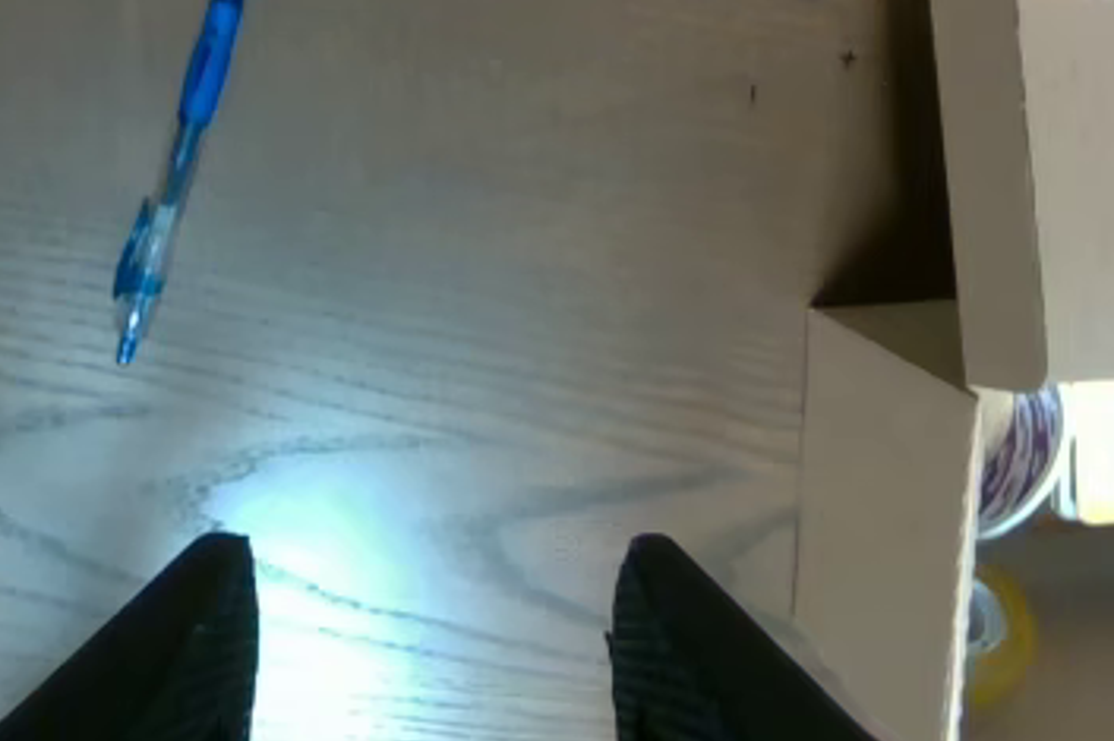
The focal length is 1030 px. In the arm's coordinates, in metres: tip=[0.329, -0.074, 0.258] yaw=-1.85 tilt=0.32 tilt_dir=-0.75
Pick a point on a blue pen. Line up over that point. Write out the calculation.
Blue pen: at (149, 244)
Where the gripper would land: (307, 192)
Error right in the image ≈ -0.054 m
Error up in the image ≈ -0.018 m
Image right, in the arm's axes = (cos(yaw), sin(yaw)) = (cos(-1.85), sin(-1.85)) = (-0.276, -0.961)
Image up, in the arm's axes = (-sin(yaw), cos(yaw)) = (0.961, -0.276)
Move = error right · image right + error up · image up = -0.054 · (-0.276, -0.961) + (-0.018) · (0.961, -0.276) = (-0.002, 0.057) m
New position = tip + move = (0.329, -0.074) + (-0.002, 0.057) = (0.327, -0.017) m
Length of the move = √((-0.002)² + 0.057²) = 0.057 m
Lined up already (within 0.02 m)? 0.057 ≥ 0.02, so no
